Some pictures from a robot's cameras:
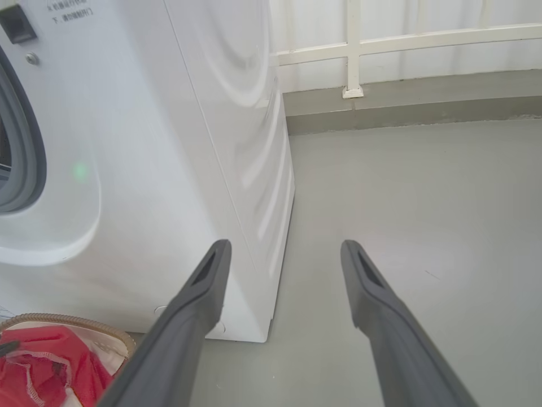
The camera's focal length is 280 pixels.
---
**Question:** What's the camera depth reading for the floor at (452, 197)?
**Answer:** 26.5 inches

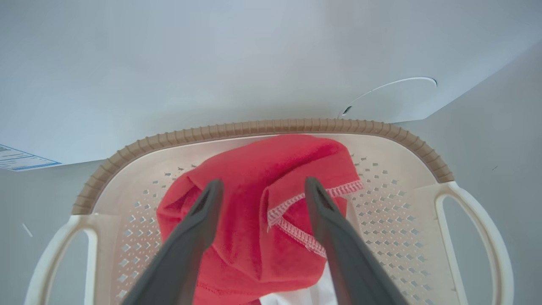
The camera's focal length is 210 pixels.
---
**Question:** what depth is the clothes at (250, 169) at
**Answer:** 5.9 inches

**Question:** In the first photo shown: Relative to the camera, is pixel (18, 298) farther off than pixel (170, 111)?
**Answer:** yes

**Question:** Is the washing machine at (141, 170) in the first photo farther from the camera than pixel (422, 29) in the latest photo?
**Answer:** yes

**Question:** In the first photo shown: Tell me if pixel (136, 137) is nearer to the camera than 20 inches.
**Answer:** yes

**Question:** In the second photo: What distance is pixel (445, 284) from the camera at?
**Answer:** 6.0 inches

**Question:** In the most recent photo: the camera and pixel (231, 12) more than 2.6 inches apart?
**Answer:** yes

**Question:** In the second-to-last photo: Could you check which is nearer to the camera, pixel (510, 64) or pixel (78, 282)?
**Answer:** pixel (78, 282)

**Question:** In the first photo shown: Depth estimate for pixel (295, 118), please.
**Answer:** 41.6 inches

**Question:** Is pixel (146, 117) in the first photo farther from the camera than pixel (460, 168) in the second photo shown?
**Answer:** no

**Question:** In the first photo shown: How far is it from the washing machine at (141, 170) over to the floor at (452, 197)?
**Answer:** 27.8 inches

